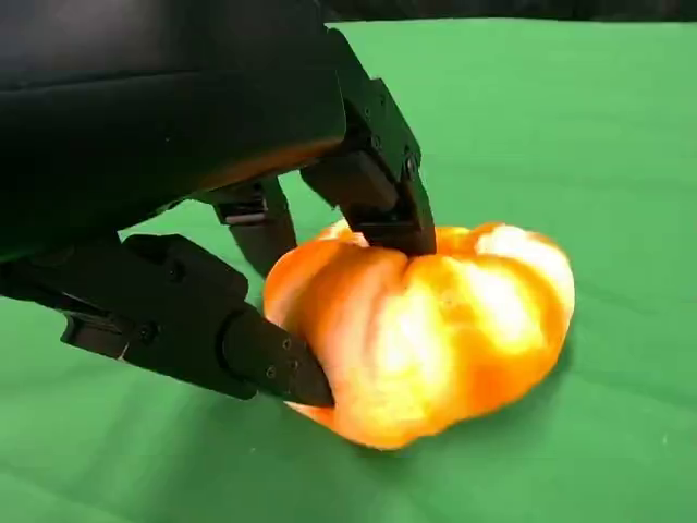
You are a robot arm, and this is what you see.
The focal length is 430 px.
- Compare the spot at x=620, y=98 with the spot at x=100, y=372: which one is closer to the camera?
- The spot at x=100, y=372.
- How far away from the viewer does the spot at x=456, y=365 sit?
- 12.7 cm.
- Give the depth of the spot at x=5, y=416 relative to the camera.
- 16.9 cm.
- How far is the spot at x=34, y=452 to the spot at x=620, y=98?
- 36.5 cm.
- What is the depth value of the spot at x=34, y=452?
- 15.5 cm.
